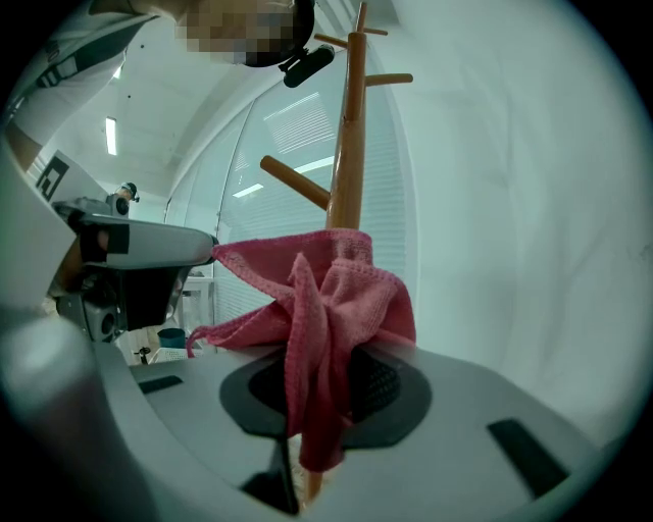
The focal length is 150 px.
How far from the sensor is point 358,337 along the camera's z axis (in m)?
0.089

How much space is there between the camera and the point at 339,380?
8.8 centimetres

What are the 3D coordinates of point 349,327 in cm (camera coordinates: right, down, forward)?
(1.4, 4.4, 9.1)

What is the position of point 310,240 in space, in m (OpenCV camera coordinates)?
(-0.010, -0.011, 0.095)

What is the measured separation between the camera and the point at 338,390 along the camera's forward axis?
0.086 m

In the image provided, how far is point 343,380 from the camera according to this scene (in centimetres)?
8.8

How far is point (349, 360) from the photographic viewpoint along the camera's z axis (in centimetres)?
9.1

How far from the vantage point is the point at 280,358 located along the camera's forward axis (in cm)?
7.5

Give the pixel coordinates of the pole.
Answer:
[350, 132]

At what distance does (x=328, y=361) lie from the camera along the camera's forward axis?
0.090 metres

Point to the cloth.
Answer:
[317, 306]

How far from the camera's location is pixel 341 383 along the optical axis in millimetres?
88
